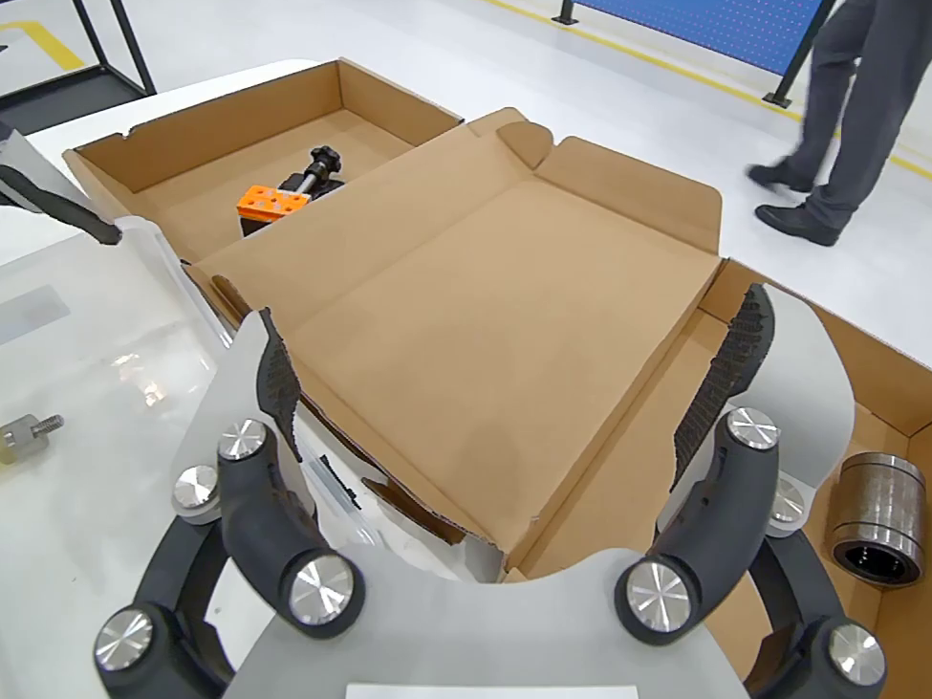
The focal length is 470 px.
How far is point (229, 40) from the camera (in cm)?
235.1
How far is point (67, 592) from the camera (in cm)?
25.0
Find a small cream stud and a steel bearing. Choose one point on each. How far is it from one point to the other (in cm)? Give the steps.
Small cream stud: pixel (6, 444), depth ≈ 29.9 cm
Steel bearing: pixel (877, 521), depth ≈ 27.1 cm
Offset in the image plane ≈ 56.3 cm
Depth offset = 29.9 - 27.1 = 2.8 cm
Straight-line distance = √(offset in the image plane² + depth offset²) = √(56.3² + 2.8²) = 56.4 cm
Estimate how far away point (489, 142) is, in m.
0.48
